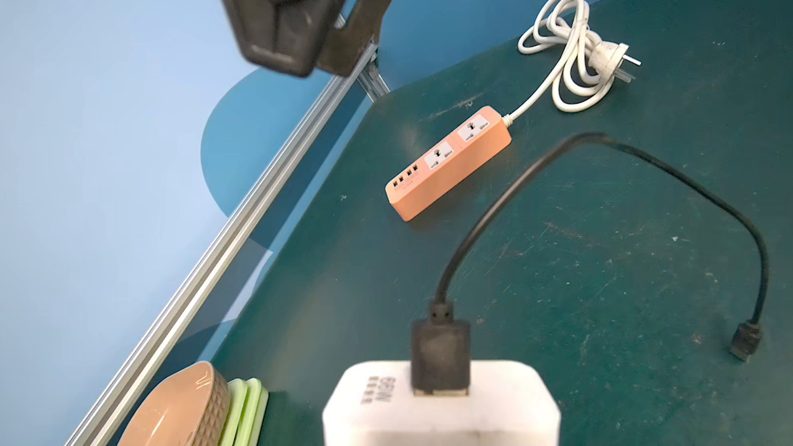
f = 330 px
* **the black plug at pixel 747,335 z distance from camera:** 7in
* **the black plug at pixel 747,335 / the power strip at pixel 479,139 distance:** 11in
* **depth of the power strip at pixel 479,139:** 14in
